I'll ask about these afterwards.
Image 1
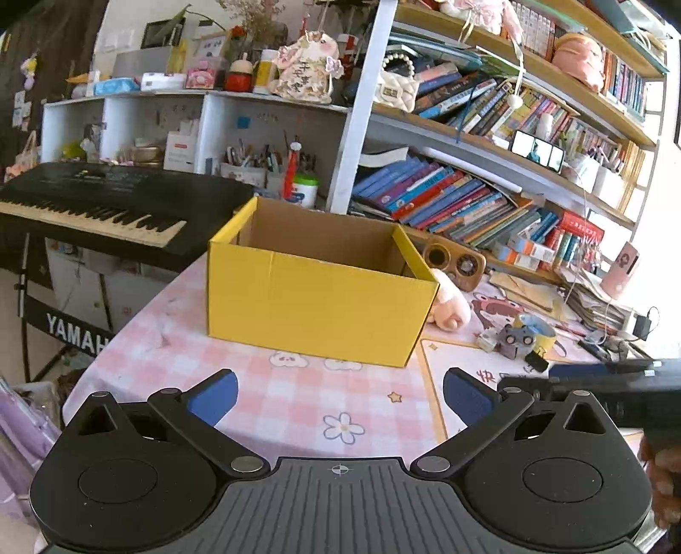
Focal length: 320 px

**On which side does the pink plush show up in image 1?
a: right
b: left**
a

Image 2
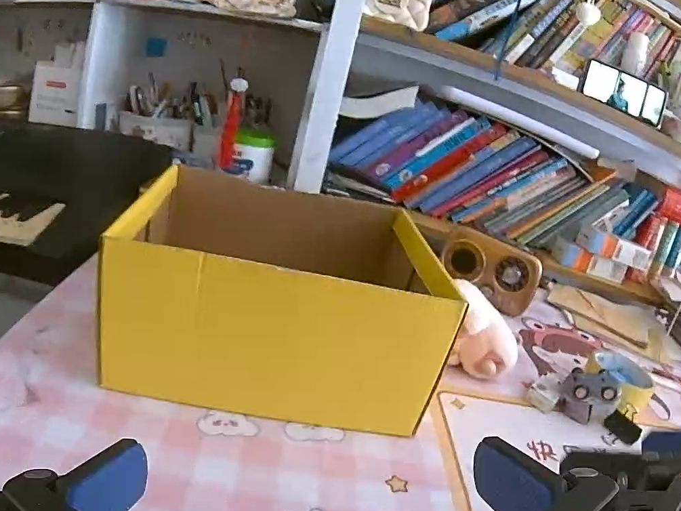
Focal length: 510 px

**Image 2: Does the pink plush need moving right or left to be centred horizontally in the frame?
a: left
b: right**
a

